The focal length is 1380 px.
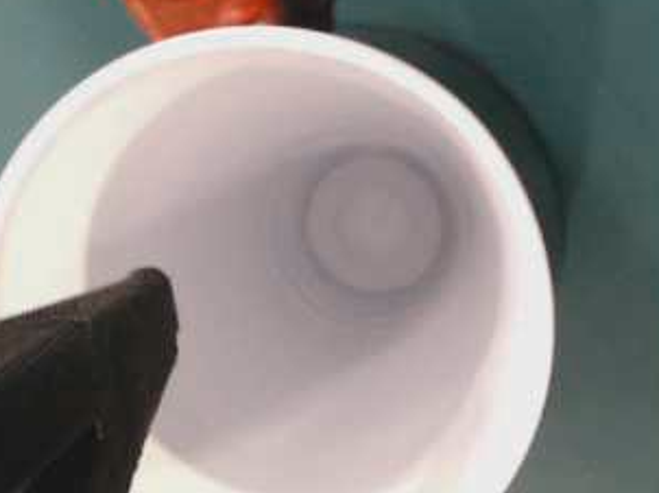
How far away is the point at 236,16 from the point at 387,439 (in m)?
0.071

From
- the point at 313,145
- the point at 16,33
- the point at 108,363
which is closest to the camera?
the point at 108,363

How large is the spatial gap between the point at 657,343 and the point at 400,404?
6.1 cm

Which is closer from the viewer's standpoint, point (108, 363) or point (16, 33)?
point (108, 363)

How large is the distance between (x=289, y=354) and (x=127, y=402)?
0.419 ft

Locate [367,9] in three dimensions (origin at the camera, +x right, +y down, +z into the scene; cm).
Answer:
(0.7, -4.5, 26.3)

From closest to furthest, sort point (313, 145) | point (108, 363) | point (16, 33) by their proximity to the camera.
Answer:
point (108, 363) < point (313, 145) < point (16, 33)

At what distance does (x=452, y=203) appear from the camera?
263mm

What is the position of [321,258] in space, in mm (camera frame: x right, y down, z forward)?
(-1, 2, 272)

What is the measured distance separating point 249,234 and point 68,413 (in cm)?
14.6

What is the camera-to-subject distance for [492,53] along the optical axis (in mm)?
259

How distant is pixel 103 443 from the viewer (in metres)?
0.111

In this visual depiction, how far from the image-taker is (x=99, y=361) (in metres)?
0.107

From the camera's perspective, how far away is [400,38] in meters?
0.257

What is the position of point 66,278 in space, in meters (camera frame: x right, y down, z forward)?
(-0.037, 0.005, 0.196)

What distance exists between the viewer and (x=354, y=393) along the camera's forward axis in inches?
9.33

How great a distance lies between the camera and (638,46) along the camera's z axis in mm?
252

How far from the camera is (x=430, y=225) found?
0.873 ft

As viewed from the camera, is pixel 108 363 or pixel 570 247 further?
pixel 570 247

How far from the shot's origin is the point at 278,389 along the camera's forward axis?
0.234m
